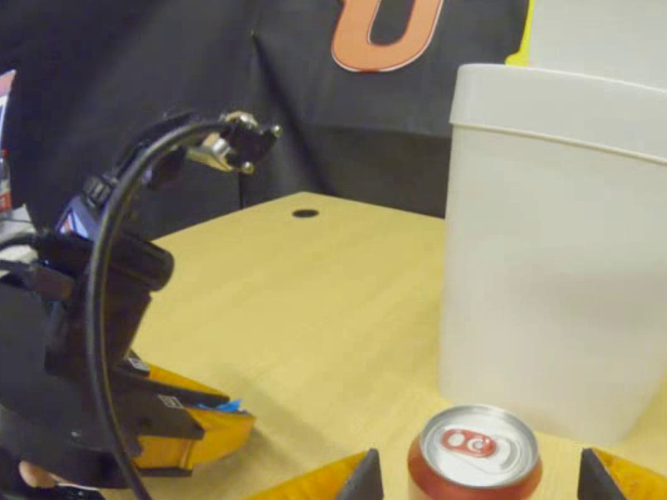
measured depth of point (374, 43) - 82.1 cm
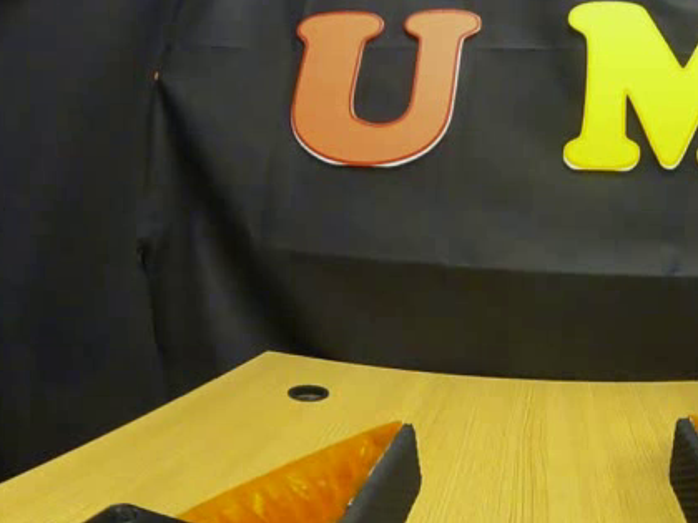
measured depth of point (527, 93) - 69.5 cm
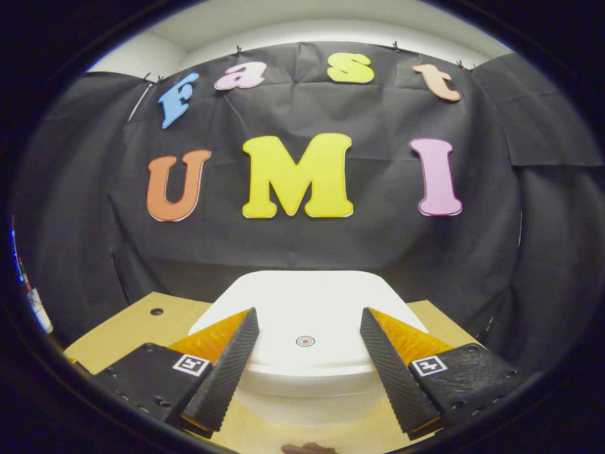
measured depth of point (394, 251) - 58.6 cm
